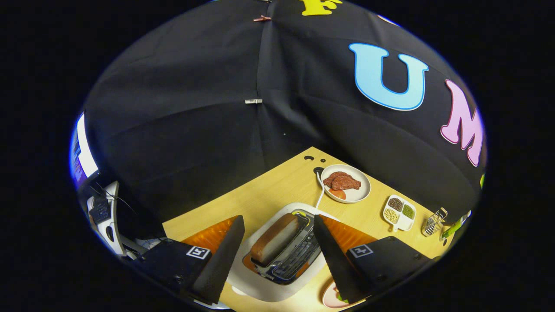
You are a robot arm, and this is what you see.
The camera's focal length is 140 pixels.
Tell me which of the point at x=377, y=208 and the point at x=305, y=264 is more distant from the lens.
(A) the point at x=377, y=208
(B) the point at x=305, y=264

(A)

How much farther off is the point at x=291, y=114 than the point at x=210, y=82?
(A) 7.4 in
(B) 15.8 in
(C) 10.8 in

(C)

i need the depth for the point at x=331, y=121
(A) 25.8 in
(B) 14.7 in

(A)

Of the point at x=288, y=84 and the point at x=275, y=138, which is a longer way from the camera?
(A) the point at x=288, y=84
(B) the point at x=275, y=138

(B)

